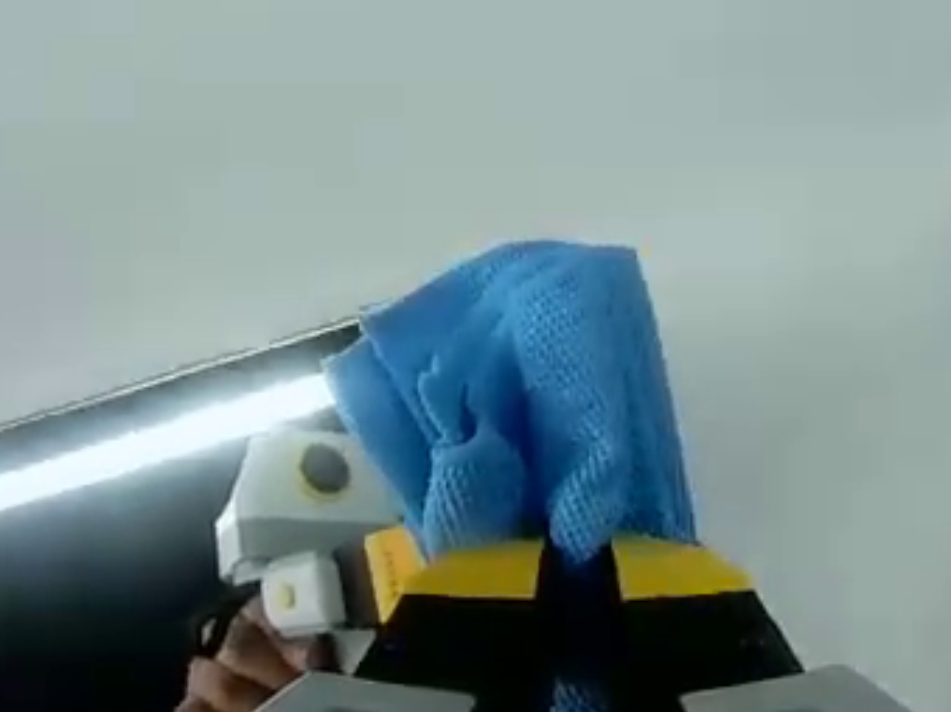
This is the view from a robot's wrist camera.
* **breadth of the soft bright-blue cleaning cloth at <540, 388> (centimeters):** 6.5
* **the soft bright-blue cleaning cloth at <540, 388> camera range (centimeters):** 11.6
